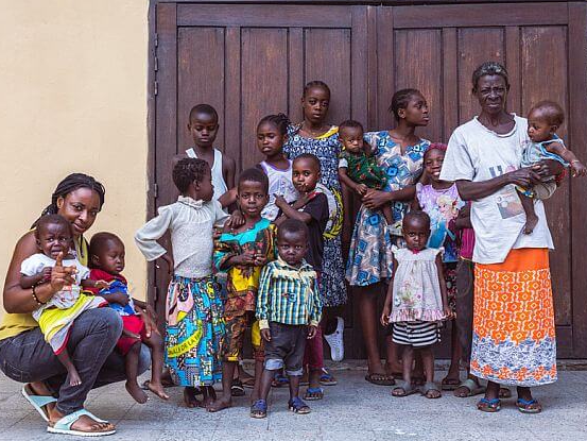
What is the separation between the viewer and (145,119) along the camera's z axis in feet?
18.1

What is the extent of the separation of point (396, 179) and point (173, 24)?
6.15ft

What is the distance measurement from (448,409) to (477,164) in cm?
129

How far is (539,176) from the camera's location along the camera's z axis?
4005 mm

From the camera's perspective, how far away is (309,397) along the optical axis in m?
4.53

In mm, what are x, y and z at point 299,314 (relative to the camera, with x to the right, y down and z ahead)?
(32, 470, 4118)

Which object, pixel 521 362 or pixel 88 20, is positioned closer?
pixel 521 362

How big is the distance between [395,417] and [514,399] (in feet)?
2.90

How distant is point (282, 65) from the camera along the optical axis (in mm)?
5556

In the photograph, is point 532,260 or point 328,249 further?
point 328,249

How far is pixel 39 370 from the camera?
376cm

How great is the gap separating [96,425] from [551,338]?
2301mm

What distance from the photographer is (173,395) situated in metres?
4.68

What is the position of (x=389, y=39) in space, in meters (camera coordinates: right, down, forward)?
(0.65, -1.22, 5.53)

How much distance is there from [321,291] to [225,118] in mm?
1418

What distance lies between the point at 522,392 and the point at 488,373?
21 cm

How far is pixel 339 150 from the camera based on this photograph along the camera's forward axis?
16.6 feet

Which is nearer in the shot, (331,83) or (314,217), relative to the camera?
(314,217)

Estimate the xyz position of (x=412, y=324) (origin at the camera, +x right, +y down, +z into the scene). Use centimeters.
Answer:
(68, 59, 467)

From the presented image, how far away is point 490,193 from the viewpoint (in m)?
4.20

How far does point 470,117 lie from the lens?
553 centimetres
